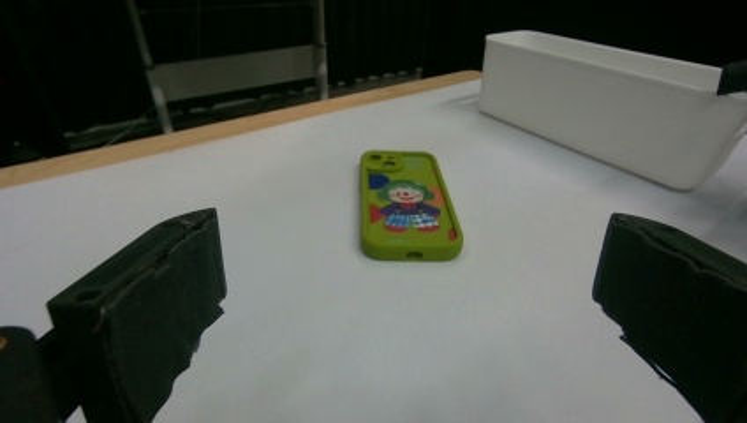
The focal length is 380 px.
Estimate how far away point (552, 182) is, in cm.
37.4
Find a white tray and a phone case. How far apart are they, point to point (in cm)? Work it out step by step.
White tray: pixel (626, 104), depth ≈ 37.0 cm
Phone case: pixel (411, 231), depth ≈ 28.5 cm
Offset in the image plane ≈ 24.8 cm
Depth offset = 37.0 − 28.5 = 8.5 cm
Distance = √(offset in the image plane² + depth offset²) = √(24.8² + 8.5²) = 26.2 cm
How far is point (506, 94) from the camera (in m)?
0.472
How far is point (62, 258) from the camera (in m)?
0.265
